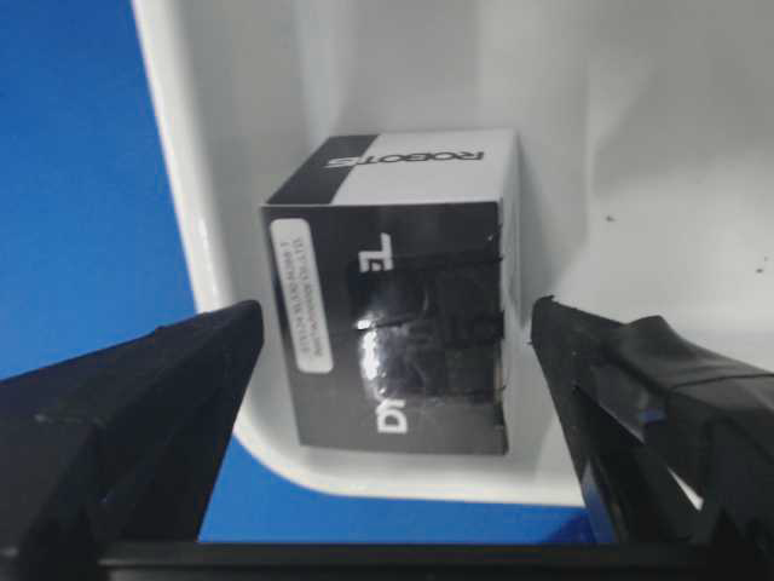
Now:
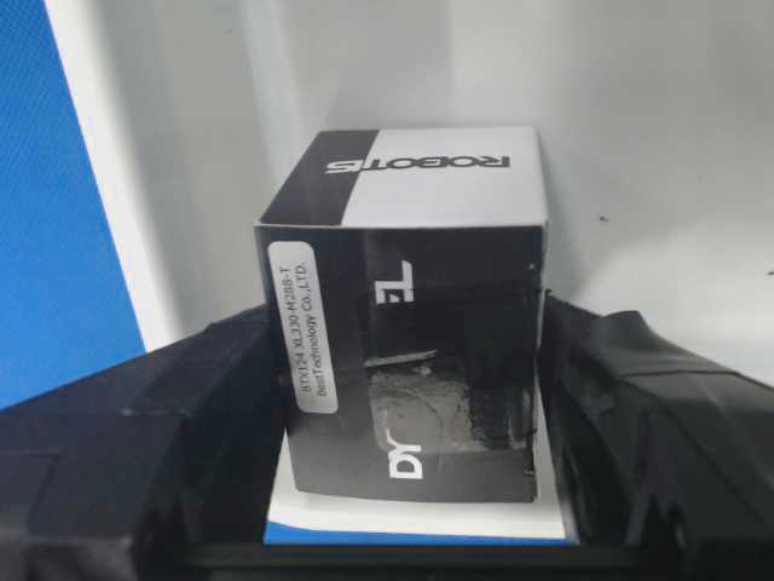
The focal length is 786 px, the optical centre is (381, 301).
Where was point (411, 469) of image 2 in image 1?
[397, 423]
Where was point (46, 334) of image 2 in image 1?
[71, 311]
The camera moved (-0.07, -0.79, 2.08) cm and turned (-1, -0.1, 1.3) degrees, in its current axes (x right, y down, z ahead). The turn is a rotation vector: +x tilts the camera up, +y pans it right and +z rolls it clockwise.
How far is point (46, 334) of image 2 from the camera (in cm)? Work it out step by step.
In image 1: (71, 311)
Lens distortion: small
Corrected for the turn = (71, 311) rotated by (1, 0.1, -1.3) degrees = (73, 304)
Disparity in y = 304 − 334 = -30 px
Pixels from centre = 304 − 301 = 3 px
Depth = (focal length × move down − pixels from centre × move ahead) ÷ disparity = (786 × (-0.79) − 3 × 2.08) ÷ (-30) = (-620.94 − 6.24) ÷ (-30) = -627.18 ÷ (-30) = 20.9 cm
